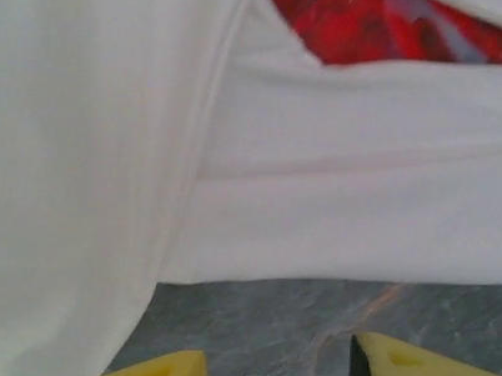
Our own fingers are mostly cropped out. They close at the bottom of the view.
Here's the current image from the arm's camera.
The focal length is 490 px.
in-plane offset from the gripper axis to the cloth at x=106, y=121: left 6 centimetres / up 1 centimetre
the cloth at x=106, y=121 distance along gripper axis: 10 centimetres
